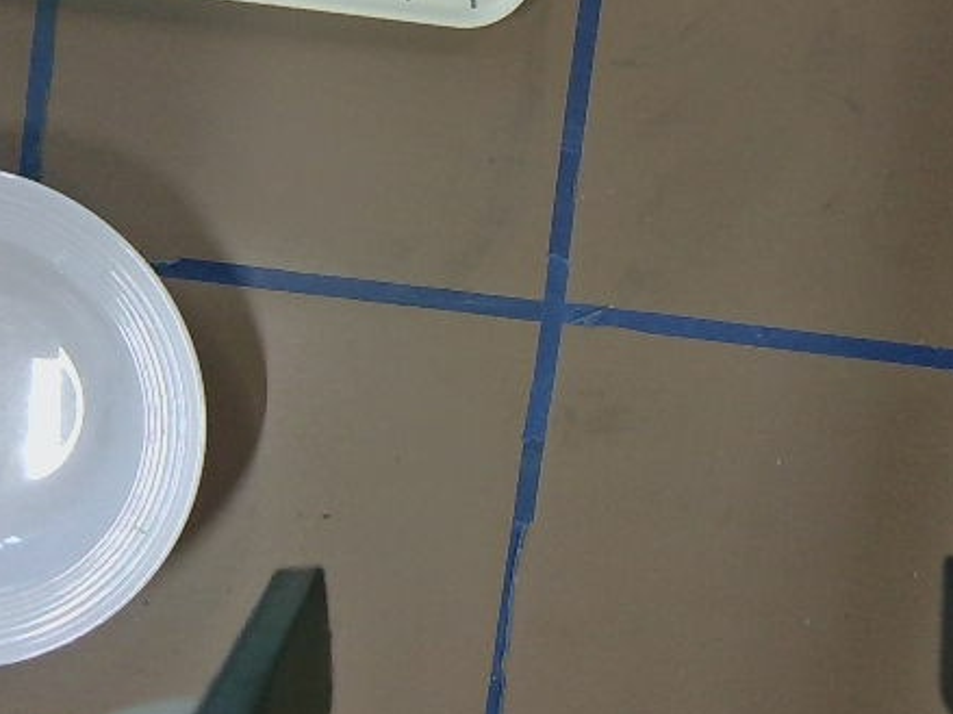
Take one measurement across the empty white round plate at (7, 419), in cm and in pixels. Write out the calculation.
Actual size ≈ 21.6 cm
Edge pixels: (31, 181), (31, 658)
Size in the image = 658 - 181 = 477 px
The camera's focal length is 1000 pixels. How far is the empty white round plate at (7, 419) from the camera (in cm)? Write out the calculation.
Distance from the camera = focal length × actual size / size in the image = 1000 × 21.6 / 477 = 45.3 cm
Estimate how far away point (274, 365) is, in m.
0.475
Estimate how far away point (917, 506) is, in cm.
49.5
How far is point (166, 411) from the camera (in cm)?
44.6
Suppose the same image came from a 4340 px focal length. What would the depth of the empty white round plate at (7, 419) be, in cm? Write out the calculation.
Distance from the camera = focal length × actual size / size in the image = 4340 × 21.6 / 477 = 196.5 cm
